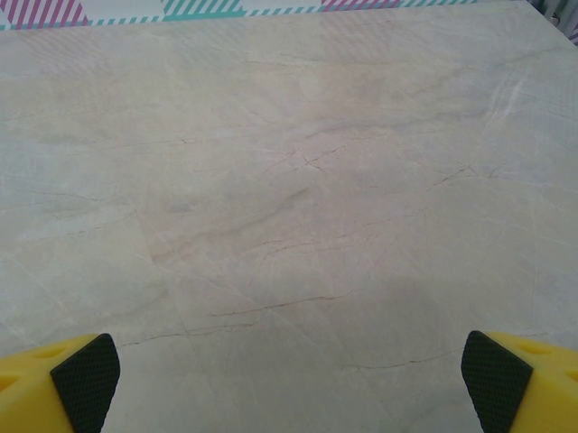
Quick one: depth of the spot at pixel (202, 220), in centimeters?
20.1 cm.
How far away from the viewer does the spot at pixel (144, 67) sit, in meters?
Estimated at 0.308 m.
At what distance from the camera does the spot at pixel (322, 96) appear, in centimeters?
Maybe 27.1 cm.
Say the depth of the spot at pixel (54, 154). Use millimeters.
Roughly 243 mm from the viewpoint.
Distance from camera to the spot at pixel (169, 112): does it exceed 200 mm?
Yep.
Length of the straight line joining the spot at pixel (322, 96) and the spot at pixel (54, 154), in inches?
Just about 7.7 in.
